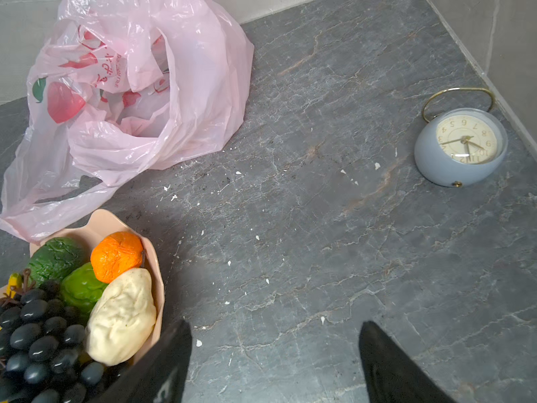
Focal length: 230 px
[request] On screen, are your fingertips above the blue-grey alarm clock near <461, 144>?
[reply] no
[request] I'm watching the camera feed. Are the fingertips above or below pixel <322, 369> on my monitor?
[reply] above
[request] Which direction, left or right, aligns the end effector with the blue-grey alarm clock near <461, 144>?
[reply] right
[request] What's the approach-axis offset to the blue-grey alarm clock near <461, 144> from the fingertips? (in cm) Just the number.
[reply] 19.9
